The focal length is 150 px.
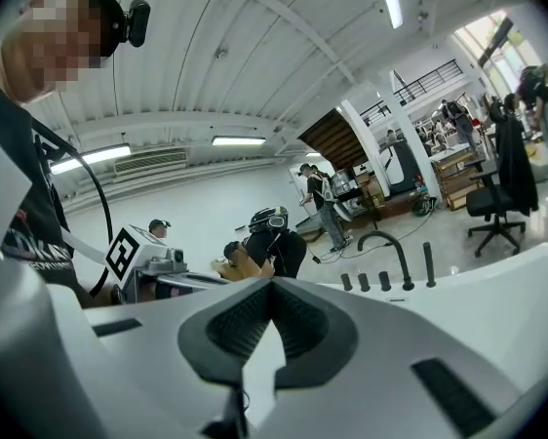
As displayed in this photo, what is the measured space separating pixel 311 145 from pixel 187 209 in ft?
11.508

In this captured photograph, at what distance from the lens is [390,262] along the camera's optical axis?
1.374 m

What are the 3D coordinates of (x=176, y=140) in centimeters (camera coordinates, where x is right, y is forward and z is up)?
(-156.4, 188.2, 121.7)

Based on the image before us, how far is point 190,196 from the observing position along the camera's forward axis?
276.1 centimetres

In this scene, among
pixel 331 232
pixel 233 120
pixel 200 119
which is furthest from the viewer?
pixel 331 232

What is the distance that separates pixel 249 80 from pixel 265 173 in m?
2.778

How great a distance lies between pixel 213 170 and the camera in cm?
280.6

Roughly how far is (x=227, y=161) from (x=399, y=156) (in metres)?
3.650

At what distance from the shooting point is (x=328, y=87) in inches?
78.68

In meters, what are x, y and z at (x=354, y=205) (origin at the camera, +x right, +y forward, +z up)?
(1.718, 2.923, 0.278)

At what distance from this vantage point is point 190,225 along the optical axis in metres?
2.669

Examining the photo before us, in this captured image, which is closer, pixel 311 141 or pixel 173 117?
pixel 173 117

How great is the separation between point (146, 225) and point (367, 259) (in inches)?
137.09

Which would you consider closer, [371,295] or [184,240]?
[371,295]

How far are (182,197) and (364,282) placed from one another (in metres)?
3.129

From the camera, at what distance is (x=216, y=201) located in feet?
10.159

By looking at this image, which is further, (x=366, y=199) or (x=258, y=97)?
(x=366, y=199)

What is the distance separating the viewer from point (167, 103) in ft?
3.887

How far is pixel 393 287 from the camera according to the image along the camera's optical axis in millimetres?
515

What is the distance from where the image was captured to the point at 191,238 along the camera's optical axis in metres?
2.637

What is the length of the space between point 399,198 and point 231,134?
336.0 centimetres

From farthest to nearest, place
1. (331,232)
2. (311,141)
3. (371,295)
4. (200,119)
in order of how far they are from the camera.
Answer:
(311,141) > (331,232) > (200,119) > (371,295)

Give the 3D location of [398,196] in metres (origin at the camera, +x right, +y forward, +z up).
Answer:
(2.397, 2.337, 0.389)
